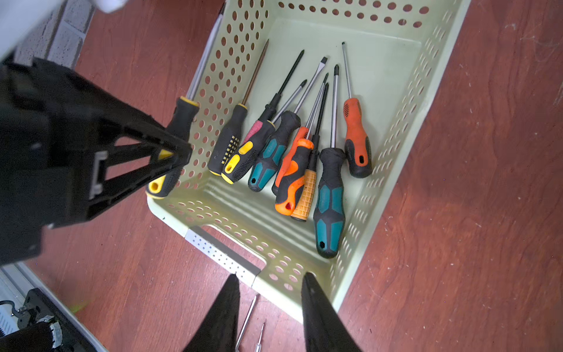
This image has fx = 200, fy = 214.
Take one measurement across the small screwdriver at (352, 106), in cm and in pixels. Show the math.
Physical span ≈ 16.2 cm
Opposite edges: (344, 42), (361, 177)
Span in the image = √((361 - 344)² + (177 - 42)²) = 136 px
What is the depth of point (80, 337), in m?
0.33
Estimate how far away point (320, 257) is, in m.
0.23
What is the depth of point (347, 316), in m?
0.21
